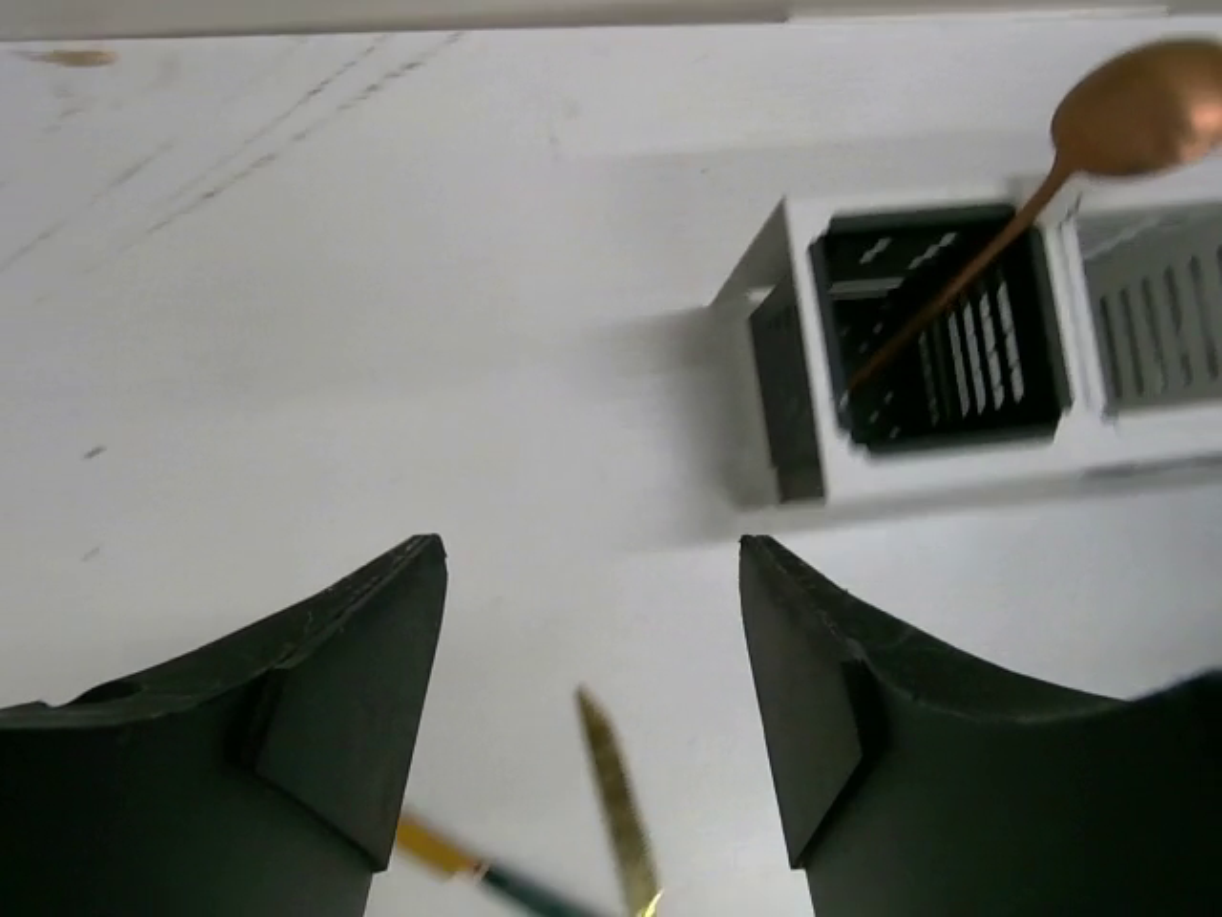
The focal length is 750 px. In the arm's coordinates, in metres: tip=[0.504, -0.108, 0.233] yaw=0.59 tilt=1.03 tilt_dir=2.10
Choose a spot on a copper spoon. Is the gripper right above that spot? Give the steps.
Copper spoon: at (1142, 115)
Where the gripper would land: (566, 566)
Offset right in the picture ≈ 0.174 m
Offset up in the picture ≈ 0.132 m
Picture right, in the arm's axes = (cos(yaw), sin(yaw)) = (cos(0.59), sin(0.59)) = (0.831, 0.556)
Picture up, in the arm's axes = (-sin(yaw), cos(yaw)) = (-0.556, 0.831)
Move = offset right × picture right + offset up × picture up = 0.174 × (0.831, 0.556) + 0.132 × (-0.556, 0.831) = (0.071, 0.206) m
New position = tip + move = (0.504, -0.108) + (0.071, 0.206) = (0.575, 0.098) m
Distance to move = √(0.071² + 0.206²) = 0.218 m
Lined up (within 0.02 m)? 0.218 ≥ 0.02, so no
